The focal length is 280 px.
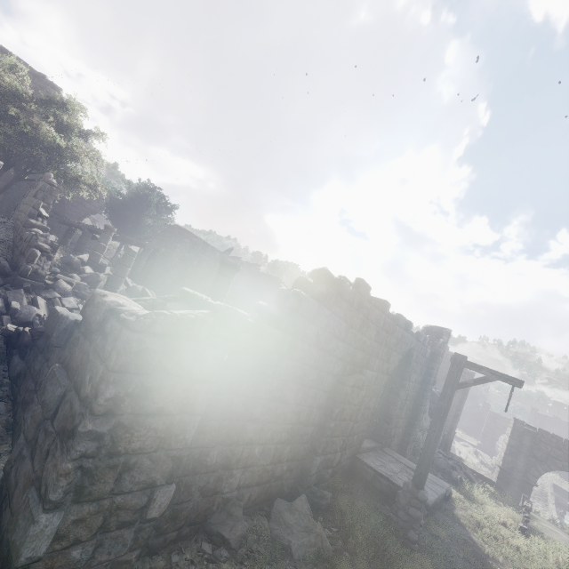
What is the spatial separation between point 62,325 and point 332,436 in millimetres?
6187

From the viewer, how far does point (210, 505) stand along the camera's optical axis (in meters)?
4.70

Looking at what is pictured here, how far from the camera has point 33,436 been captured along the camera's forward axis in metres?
3.23

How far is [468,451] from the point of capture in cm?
4288

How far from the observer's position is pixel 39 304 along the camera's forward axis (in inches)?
326

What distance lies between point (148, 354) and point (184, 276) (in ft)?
75.8

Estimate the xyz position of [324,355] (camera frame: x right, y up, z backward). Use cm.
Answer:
(90, -158, -636)

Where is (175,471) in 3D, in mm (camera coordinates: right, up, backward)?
(-1358, -2333, -3547)

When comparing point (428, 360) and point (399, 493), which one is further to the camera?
point (428, 360)

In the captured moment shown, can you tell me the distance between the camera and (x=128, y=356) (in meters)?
2.88

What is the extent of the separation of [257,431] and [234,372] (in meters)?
1.54

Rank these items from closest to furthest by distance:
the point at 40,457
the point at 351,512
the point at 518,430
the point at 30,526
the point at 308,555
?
1. the point at 30,526
2. the point at 40,457
3. the point at 308,555
4. the point at 351,512
5. the point at 518,430

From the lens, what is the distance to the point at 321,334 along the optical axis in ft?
19.9

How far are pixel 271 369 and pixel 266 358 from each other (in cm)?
30

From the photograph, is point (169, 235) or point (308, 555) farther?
point (169, 235)

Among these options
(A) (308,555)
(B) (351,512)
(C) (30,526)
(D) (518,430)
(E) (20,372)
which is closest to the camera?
(C) (30,526)

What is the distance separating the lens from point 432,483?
995 centimetres

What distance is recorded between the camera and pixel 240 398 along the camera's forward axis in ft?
15.3

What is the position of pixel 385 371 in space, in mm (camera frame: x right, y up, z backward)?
(3394, -2916, -9570)

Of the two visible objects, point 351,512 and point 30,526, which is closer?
point 30,526

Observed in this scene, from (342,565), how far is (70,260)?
15.4m

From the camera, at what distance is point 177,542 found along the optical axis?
4336 mm

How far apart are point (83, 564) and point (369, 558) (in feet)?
17.2
